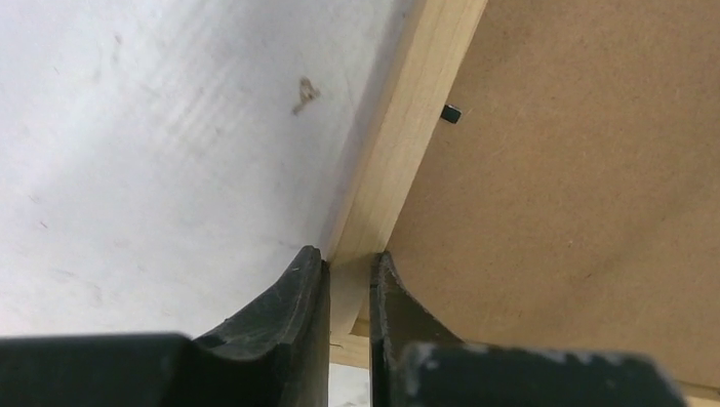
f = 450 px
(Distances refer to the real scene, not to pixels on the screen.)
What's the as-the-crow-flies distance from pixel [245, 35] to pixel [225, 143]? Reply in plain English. Somewhere around 3.2cm.
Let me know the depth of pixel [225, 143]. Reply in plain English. Roughly 13.3cm.
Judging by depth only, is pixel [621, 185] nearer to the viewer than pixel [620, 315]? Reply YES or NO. YES
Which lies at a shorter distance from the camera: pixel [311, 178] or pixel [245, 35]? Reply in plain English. Pixel [245, 35] is closer to the camera.
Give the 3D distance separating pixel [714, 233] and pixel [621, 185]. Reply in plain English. About 4.9cm apart.
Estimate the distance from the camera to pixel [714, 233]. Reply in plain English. It's about 16.1cm away.
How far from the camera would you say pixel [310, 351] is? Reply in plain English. 6.7cm.
